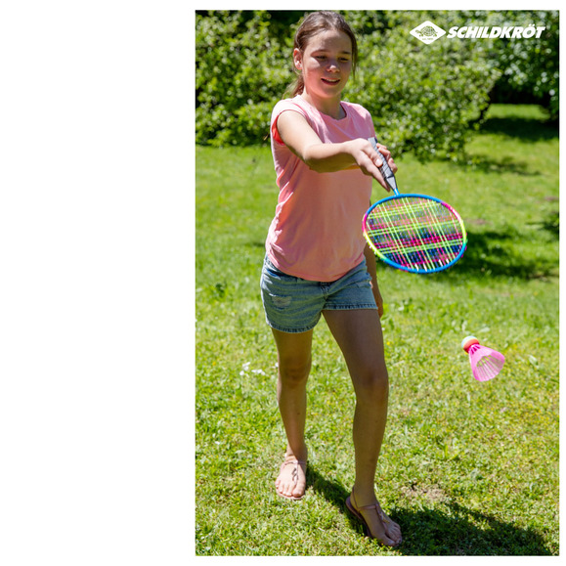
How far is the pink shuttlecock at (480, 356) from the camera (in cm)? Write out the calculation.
Edges: (461, 342), (502, 368)
Actual size ~ 21.6 cm
Apparent size = sqrt((502 - 461)**2 + (368 - 342)**2) = 49 px
Focal length ~ 720 px
Distance from the camera = focal length * actual size / apparent size = 720 * 21.6 / 49 = 317.4 cm
